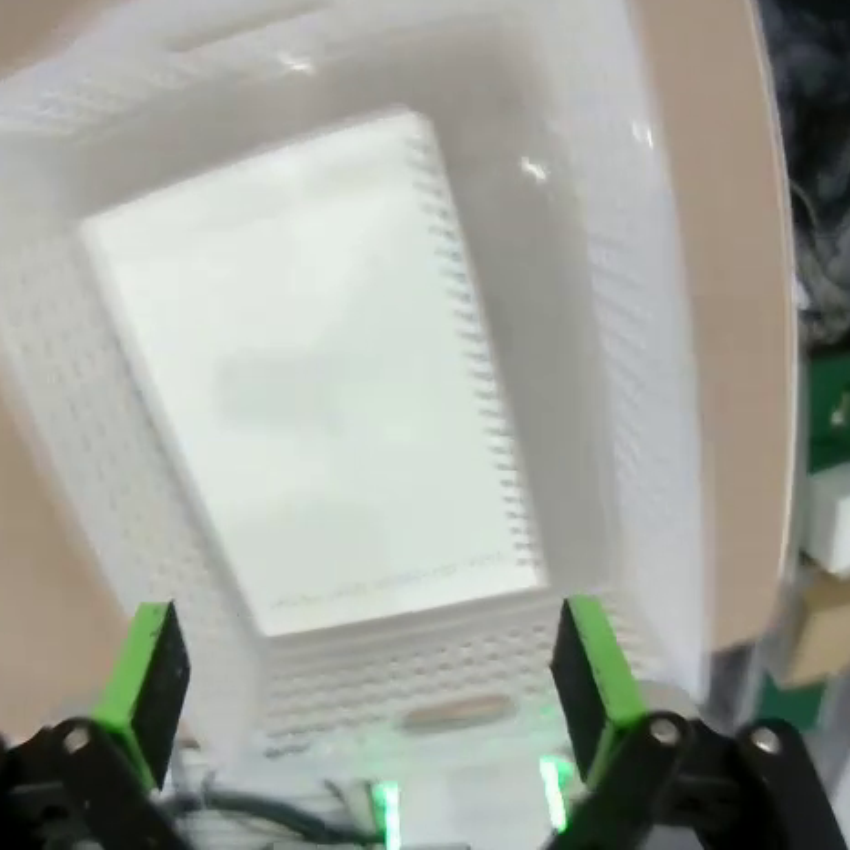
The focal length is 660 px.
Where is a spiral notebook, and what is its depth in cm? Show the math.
Pixel: (296, 310)
Edges: (163, 434), (488, 343)
Apparent size = sqrt((488 - 163)^2 + (434 - 343)^2) = 337 px
Real size: about 14.3 cm
Depth = focal length * real size / apparent size = 660 * 14.3 / 337 = 28.0 cm
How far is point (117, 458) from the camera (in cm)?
23.8
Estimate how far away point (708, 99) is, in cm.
22.2
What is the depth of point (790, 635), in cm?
121.7
